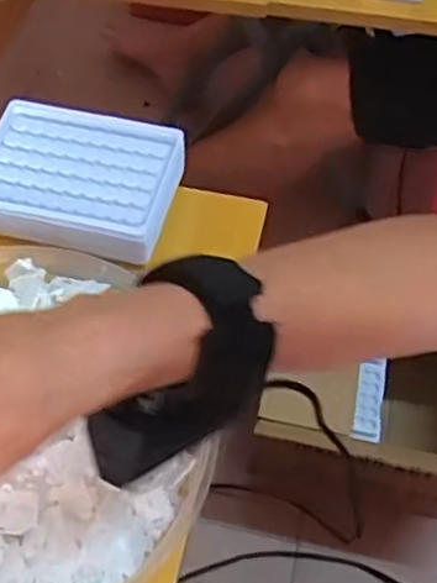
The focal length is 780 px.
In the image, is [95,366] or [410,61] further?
[410,61]

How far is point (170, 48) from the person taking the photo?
4.445ft

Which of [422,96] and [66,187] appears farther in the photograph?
[422,96]

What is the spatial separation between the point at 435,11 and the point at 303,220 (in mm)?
424

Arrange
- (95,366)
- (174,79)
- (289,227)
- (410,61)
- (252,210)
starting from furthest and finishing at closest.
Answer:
(174,79) > (289,227) > (410,61) > (252,210) > (95,366)

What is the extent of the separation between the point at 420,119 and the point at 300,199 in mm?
248

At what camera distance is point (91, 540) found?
385 millimetres

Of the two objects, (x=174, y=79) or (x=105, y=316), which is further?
(x=174, y=79)

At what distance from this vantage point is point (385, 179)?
1.062m

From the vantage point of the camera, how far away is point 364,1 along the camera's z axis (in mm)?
719

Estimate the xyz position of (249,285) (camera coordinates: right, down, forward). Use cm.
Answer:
(1.2, -0.2, 29.0)

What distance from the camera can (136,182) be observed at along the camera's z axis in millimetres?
526

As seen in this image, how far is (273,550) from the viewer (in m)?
0.909

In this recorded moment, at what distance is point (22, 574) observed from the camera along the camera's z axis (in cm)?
38.4

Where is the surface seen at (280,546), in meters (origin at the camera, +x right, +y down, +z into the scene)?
(0.072, 0.295, 0.910)

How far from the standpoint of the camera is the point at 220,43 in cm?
130.3

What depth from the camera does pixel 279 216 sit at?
43.30 inches

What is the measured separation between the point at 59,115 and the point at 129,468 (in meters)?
0.318

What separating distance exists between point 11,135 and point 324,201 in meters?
0.615

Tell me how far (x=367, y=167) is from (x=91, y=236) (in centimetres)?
62.5

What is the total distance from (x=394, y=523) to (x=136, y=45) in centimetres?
90.6

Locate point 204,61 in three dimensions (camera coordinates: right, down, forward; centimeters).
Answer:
(-2.5, -39.9, 135.0)

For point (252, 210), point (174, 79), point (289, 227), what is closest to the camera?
point (252, 210)
